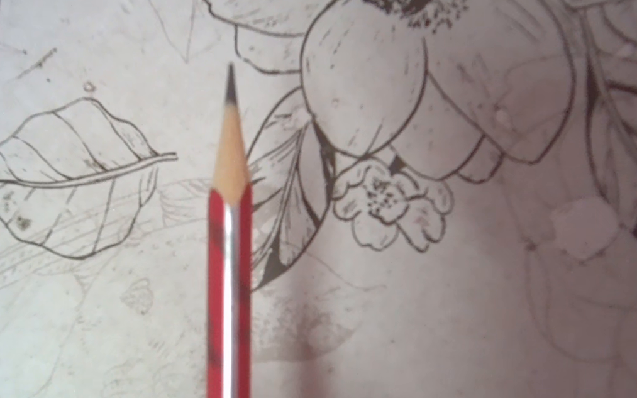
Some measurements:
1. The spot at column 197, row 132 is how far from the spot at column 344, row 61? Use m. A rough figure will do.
I'd say 0.04 m.
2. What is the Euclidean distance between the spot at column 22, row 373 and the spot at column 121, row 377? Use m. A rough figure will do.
Best guess: 0.03 m.
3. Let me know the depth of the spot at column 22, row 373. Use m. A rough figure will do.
I'd say 0.09 m.
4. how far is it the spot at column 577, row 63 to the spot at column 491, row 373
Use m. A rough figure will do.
That's roughly 0.06 m.
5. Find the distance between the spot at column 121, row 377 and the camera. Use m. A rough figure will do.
Approximately 0.09 m.
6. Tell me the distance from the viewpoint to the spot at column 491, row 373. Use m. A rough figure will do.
0.10 m or so.
